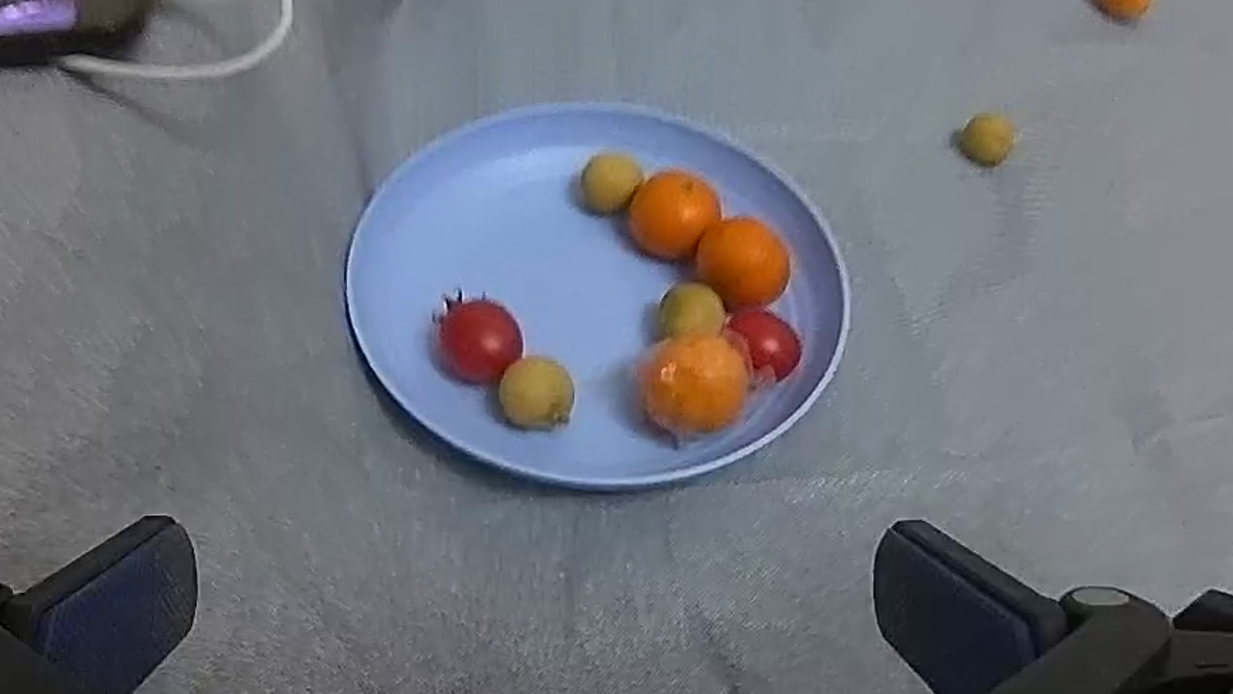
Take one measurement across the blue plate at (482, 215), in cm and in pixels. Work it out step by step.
Real size: about 19.5 cm
Edge pixels: (347, 297), (848, 297)
Apparent size = 848 - 347 = 501 px
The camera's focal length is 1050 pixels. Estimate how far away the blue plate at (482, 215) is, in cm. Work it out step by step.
Distance from the camera = focal length * real size / apparent size = 1050 * 19.5 / 501 = 40.9 cm
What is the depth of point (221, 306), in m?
0.32
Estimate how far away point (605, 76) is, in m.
0.53
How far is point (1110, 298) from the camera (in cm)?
42.8
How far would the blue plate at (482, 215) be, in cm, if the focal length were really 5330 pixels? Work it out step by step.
Distance from the camera = focal length * real size / apparent size = 5330 * 19.5 / 501 = 207.5 cm
